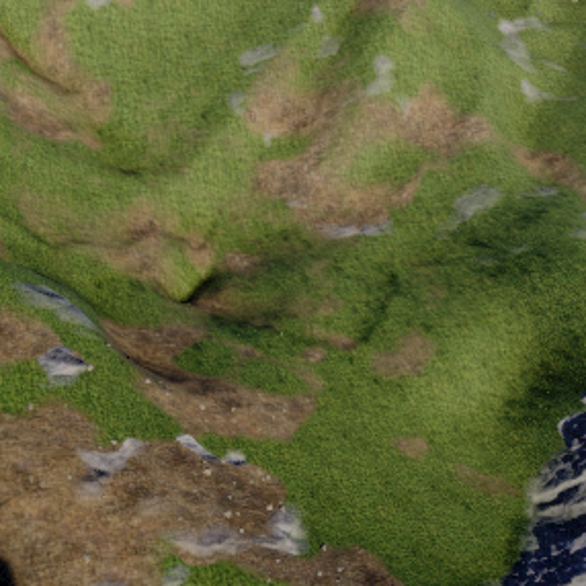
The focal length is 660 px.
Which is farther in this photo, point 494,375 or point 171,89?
point 171,89

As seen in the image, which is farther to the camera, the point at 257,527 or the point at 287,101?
the point at 287,101

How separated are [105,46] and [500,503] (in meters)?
39.5

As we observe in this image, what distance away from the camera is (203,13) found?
173 ft

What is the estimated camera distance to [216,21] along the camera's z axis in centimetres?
5296

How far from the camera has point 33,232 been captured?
35990mm

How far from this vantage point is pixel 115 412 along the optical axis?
2387cm

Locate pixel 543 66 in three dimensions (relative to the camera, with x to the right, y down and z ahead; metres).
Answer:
(20.57, -17.72, 60.01)

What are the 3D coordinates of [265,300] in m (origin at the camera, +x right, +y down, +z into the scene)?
(-1.65, 0.72, 38.88)

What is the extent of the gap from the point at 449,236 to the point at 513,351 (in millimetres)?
10118

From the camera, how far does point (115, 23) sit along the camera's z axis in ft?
164

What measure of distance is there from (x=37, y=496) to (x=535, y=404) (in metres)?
26.4

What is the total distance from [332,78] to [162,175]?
1510 cm

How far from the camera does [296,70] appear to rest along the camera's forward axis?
169ft

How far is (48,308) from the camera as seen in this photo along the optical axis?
27.0 metres

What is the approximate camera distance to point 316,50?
52810 millimetres

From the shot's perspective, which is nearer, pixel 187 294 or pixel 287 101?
pixel 187 294

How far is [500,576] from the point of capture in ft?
84.0

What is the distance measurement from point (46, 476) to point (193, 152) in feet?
98.4

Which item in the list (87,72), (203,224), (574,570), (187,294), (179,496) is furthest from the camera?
(87,72)

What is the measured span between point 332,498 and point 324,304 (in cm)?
1427

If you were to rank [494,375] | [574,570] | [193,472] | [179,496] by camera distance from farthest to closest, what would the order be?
[494,375] > [574,570] > [193,472] > [179,496]

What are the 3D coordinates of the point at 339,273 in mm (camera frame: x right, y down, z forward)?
(2738, -809, 40934)
